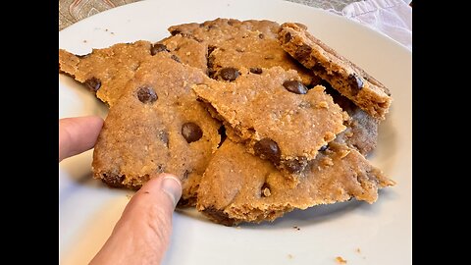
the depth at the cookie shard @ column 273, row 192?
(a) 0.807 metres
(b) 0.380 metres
b
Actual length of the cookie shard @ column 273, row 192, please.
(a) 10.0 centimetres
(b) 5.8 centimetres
a
